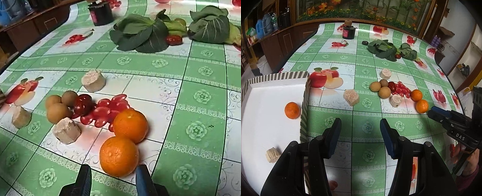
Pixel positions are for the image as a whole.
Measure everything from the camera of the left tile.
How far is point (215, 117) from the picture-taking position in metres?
0.169

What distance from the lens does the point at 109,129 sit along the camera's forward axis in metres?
0.188

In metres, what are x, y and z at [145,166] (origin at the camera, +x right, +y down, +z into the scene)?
(0.017, 0.044, 0.111)

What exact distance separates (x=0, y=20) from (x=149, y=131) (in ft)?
6.205

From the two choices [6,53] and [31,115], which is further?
[6,53]

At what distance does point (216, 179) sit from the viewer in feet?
0.405

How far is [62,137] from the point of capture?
178 mm

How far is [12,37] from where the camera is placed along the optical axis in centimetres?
143.1

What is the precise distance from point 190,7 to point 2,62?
2.238 metres

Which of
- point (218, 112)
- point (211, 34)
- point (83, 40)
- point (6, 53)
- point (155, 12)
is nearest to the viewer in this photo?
point (218, 112)

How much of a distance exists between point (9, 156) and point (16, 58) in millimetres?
350

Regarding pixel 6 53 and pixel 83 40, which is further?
pixel 6 53

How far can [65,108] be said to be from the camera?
0.673ft

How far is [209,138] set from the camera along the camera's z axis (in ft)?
0.503

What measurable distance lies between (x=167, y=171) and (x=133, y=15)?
28.0 cm

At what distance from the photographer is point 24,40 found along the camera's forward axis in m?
1.434

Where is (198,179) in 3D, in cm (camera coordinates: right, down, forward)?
(6.6, 6.5, 12.8)
